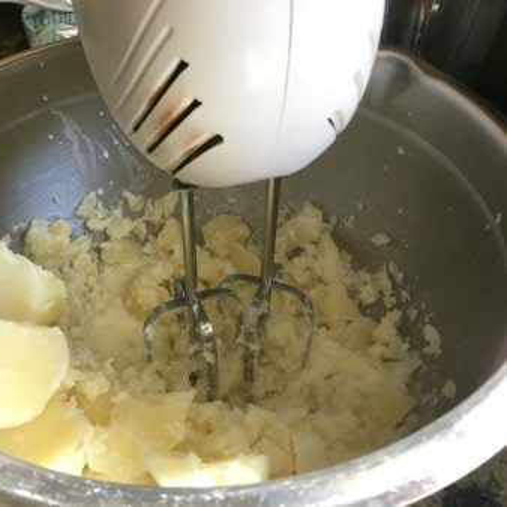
Input: Work out how far the mixer vent slot at <159, 93> is from the camera's viewpoint.
A) 20.8cm
B) 10.5cm
C) 40.9cm
Output: C
Input: Measure the mixer vent slot at <159, 93> for me, longest side.
A) 1.7cm
B) 3.2cm
C) 0.9cm
Output: B
Input: What's the minimum gripper opening that fits around the mixer vent slot at <159, 93>?
Output: 0.3cm
